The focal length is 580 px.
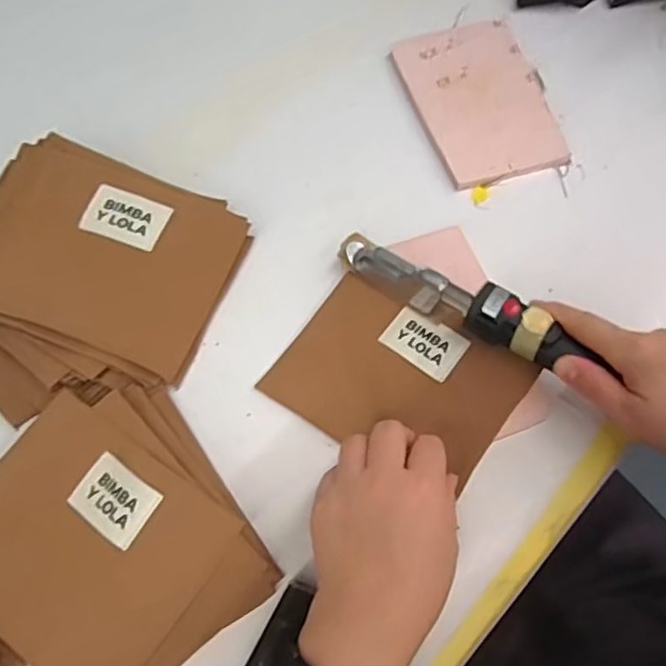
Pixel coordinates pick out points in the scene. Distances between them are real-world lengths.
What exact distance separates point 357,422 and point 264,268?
15.3cm

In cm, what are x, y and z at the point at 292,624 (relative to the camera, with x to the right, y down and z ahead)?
(-2.3, 16.5, 31.5)

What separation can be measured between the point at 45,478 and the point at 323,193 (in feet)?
1.00

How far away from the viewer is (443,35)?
1.897ft

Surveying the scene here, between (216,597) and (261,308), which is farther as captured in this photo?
(261,308)

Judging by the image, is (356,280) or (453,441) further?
(356,280)

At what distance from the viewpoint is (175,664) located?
0.34 m

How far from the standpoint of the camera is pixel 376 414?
410 mm

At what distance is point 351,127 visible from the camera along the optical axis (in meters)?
0.54

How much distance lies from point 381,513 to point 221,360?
19.4 cm

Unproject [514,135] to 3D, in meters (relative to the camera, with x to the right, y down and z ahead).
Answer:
(0.160, -0.171, 0.516)

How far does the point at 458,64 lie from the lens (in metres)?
0.56

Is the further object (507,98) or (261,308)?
(507,98)

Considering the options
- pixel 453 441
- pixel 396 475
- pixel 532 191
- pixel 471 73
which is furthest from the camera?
pixel 471 73

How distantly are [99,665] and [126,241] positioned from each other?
0.956ft

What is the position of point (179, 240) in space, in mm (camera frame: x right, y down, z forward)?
(-116, -68, 469)

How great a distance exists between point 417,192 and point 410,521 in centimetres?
30.0

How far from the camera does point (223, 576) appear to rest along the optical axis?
1.170 feet

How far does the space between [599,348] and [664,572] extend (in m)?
0.29

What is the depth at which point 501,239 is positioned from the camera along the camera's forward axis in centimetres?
47.7

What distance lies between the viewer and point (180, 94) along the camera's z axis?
0.72 metres

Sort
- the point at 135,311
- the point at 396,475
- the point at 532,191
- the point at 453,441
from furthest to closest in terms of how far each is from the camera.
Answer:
the point at 532,191 → the point at 135,311 → the point at 453,441 → the point at 396,475

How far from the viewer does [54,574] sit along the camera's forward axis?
1.193 feet
